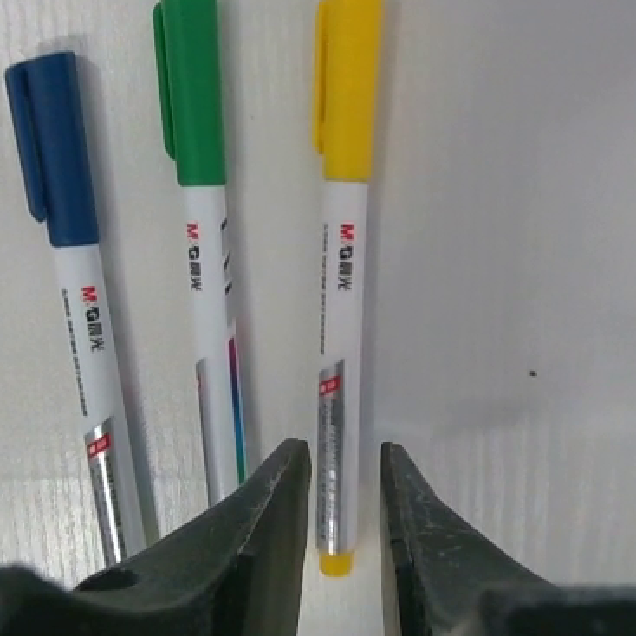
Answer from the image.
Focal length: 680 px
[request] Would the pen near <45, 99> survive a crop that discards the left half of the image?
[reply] No
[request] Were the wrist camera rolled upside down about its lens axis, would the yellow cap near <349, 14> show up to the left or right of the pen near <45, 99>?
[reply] Left
